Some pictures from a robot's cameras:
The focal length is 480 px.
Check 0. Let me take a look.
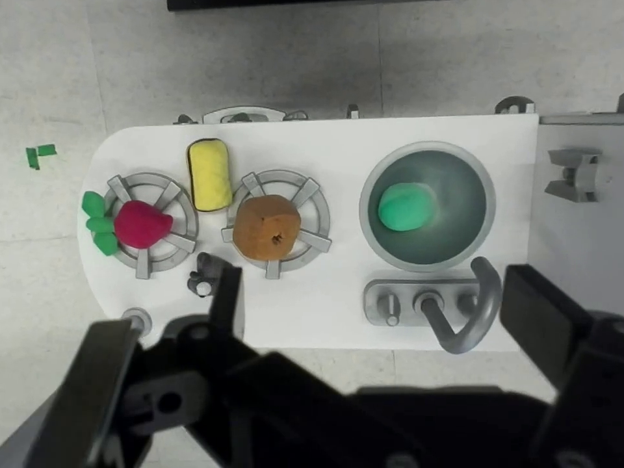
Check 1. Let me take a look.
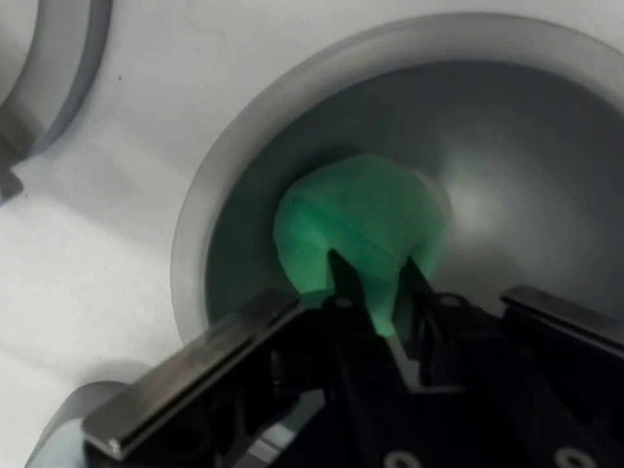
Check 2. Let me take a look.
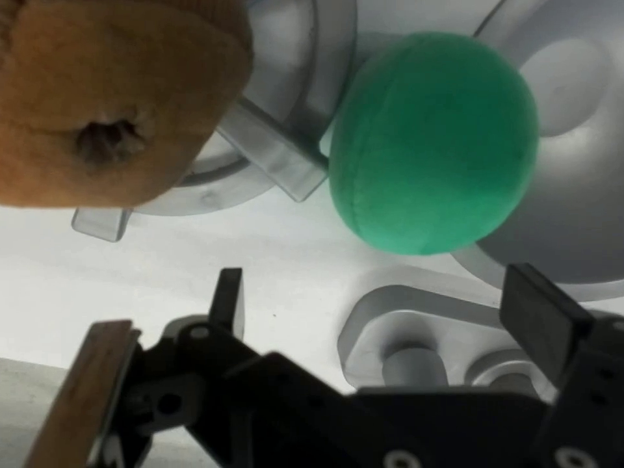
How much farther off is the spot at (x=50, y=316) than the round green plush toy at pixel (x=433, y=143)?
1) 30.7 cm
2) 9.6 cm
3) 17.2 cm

2

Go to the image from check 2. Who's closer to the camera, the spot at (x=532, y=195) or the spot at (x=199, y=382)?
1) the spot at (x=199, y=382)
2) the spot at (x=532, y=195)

1

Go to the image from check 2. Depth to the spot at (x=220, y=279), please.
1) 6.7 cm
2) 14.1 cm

2

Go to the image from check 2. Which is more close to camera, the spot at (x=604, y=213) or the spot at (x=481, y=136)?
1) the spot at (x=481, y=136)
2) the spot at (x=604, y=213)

1

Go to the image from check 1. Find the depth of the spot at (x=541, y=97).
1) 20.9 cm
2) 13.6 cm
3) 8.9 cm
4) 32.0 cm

2

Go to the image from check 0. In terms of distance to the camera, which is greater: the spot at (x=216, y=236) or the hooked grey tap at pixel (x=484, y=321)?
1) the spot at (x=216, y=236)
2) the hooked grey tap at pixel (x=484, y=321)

1

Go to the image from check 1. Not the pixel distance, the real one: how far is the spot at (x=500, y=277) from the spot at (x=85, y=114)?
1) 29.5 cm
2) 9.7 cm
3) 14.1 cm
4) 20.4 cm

3

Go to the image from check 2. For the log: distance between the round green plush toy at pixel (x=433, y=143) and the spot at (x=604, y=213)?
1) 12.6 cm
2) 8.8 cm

1

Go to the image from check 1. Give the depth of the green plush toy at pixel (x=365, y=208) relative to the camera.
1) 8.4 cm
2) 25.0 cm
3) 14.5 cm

3

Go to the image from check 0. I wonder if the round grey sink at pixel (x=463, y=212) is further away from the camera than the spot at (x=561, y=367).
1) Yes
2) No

1

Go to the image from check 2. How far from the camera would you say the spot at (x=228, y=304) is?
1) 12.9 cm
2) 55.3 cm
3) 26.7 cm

1

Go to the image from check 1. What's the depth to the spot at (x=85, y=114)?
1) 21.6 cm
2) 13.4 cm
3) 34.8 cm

2

